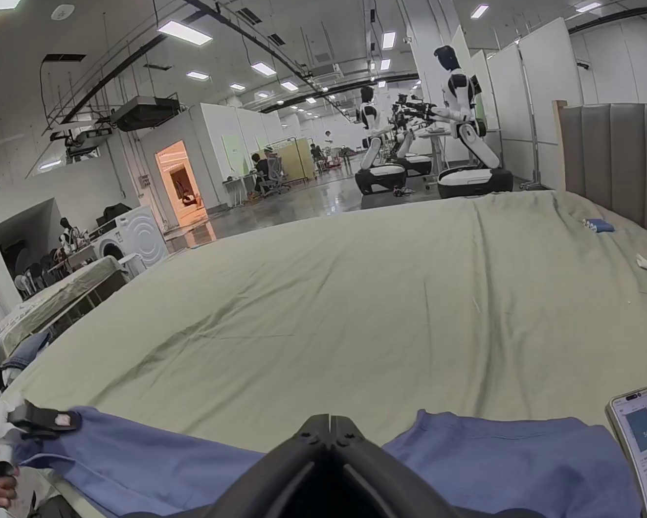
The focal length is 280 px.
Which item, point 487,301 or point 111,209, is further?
point 111,209

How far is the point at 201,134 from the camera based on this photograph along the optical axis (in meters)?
6.66

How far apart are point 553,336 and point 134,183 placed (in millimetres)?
8727

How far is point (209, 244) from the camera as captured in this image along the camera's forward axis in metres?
1.29

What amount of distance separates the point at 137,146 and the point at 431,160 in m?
7.77

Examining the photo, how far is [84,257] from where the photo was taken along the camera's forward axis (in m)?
2.42

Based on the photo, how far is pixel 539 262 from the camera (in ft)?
1.38

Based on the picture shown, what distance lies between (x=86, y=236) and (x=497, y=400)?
12.064 feet

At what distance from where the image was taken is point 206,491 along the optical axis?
0.18m

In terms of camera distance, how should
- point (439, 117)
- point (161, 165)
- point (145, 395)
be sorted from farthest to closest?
point (161, 165) → point (439, 117) → point (145, 395)

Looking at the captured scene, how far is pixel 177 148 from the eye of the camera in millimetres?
7045

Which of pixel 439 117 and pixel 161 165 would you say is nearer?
pixel 439 117

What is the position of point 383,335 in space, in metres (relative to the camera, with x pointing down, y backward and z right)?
(0.101, -0.357, 0.080)

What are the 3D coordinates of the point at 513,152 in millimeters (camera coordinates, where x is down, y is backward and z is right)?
(-1566, -3105, 2553)

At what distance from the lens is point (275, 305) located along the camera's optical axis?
0.51 m

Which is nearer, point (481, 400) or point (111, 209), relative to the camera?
point (481, 400)

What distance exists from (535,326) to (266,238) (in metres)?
0.92

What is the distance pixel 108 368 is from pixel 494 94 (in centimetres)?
474.5

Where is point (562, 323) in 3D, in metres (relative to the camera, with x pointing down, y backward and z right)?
(0.072, -0.275, 0.319)

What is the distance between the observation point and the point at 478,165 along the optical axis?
2347mm

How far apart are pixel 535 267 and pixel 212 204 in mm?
7971

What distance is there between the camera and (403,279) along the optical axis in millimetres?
489

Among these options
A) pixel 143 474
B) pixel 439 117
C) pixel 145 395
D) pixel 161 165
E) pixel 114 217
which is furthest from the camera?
pixel 161 165
